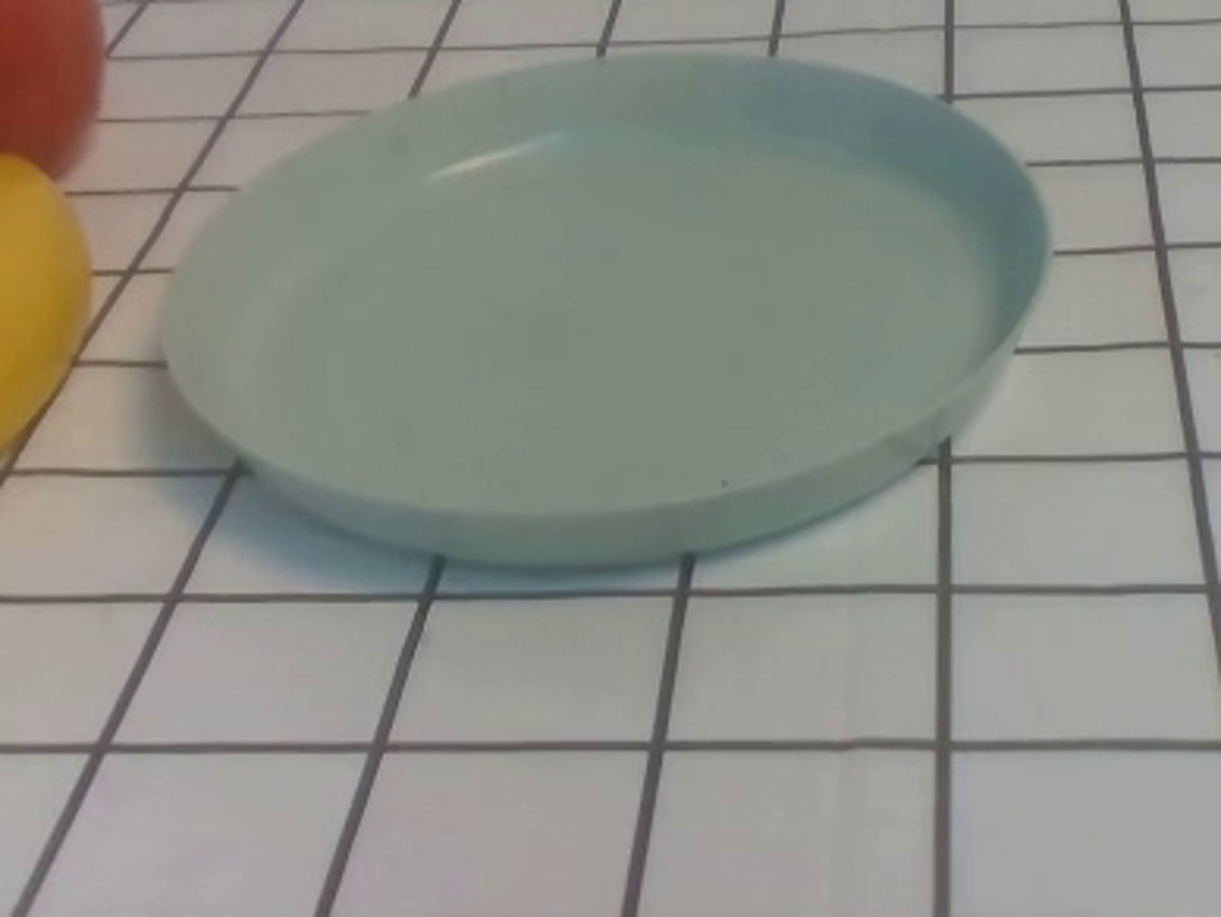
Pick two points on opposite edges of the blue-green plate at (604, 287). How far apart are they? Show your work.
Real span ≈ 18.2 cm
Edges: (161, 345), (1044, 282)
Apparent span = √((1044 - 161)² + (345 - 282)²) = 885 px
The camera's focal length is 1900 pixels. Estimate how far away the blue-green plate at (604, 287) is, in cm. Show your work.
Distance from the camera = focal length · real span / apparent span = 1900 · 18.2 / 885 = 39.1 cm
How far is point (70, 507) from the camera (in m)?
0.38
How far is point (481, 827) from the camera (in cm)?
30.7
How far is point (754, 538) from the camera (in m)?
0.36
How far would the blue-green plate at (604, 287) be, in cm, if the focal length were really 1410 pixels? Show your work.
Distance from the camera = focal length · real span / apparent span = 1410 · 18.2 / 885 = 29.0 cm
